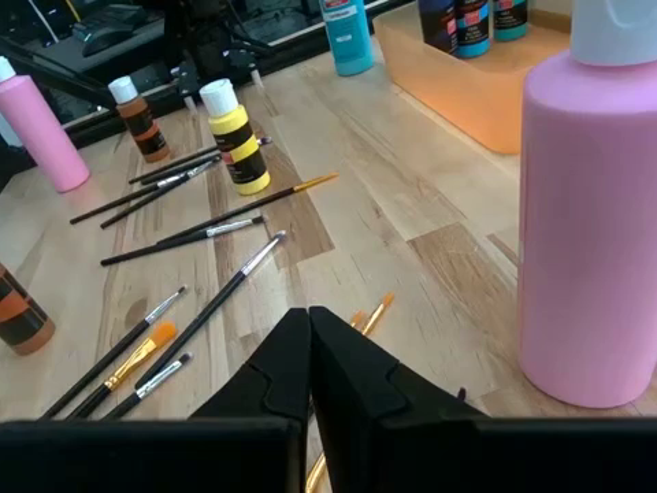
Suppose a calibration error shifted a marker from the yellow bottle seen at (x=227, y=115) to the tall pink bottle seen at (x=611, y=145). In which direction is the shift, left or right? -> right
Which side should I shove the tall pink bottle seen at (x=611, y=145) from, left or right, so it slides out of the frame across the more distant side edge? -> right
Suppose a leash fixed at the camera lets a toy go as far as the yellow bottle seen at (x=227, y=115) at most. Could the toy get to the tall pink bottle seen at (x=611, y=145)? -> yes
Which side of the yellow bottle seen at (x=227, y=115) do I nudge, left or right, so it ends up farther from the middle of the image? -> right
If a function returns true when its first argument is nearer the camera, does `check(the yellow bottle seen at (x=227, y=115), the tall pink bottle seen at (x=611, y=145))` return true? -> no
